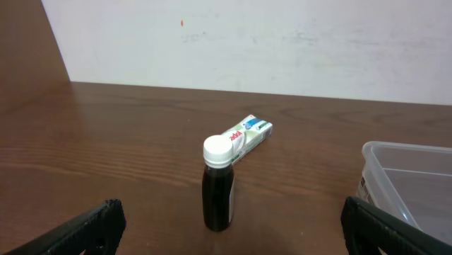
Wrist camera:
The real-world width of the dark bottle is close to 0.034 meters.
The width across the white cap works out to 0.029 meters.
